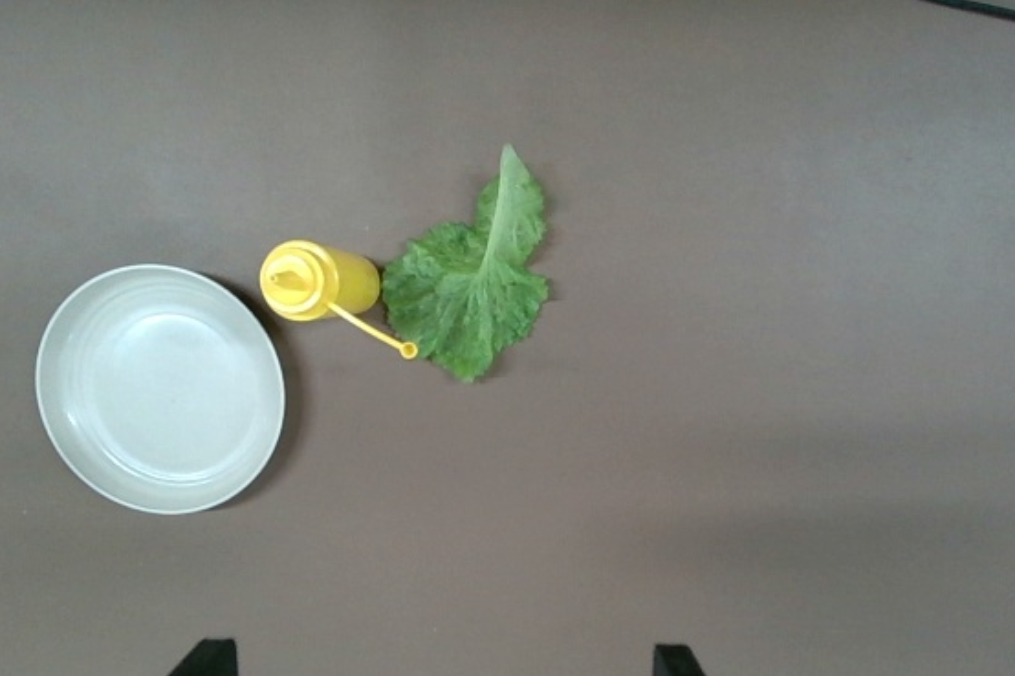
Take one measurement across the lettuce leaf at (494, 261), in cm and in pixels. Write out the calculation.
Real size ≈ 13.7 cm
Opposite edges: (416, 341), (542, 214)
Size in pixels = √((542 − 416)² + (341 − 214)²) = 179 px
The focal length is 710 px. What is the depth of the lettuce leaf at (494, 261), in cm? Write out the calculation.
Depth = focal length × real size ÷ size in pixels = 710 × 13.7 ÷ 179 = 54.3 cm
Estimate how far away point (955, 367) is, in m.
0.557
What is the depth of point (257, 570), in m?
0.601
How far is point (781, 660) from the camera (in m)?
0.601
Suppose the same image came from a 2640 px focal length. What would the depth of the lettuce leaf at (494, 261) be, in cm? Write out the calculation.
Depth = focal length × real size ÷ size in pixels = 2640 × 13.7 ÷ 179 = 202.1 cm
